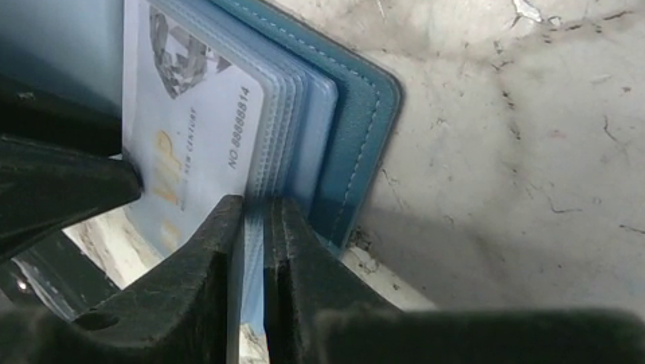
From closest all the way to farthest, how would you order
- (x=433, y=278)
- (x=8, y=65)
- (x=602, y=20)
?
(x=602, y=20) < (x=433, y=278) < (x=8, y=65)

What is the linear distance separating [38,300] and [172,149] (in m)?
0.239

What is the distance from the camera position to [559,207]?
0.366 ft

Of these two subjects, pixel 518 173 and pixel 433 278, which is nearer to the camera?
pixel 518 173

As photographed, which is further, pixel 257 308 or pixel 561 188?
pixel 257 308

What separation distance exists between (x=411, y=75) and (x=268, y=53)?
1.39 inches

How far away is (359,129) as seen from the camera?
0.131 m

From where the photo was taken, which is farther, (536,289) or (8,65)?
(8,65)

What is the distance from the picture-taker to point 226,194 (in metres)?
0.157

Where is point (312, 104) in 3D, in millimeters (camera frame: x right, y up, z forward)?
(-2, 18, 133)

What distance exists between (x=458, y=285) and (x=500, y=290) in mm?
10

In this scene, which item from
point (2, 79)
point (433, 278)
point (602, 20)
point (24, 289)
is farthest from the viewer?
point (24, 289)

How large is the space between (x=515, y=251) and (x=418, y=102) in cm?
3.6

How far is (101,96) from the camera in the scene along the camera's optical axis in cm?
18.3

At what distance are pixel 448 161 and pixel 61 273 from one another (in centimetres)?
25.8

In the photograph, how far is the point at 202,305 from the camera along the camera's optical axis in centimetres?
8.3

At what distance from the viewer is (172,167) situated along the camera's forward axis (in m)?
0.170

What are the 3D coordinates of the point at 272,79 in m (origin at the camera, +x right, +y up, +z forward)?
(-0.011, 0.023, 0.129)

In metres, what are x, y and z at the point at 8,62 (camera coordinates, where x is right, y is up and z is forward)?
(-0.107, 0.040, 0.188)

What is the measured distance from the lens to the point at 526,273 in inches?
4.83

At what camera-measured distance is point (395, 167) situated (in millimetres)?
132

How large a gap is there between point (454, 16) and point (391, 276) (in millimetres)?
67

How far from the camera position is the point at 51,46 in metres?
0.176
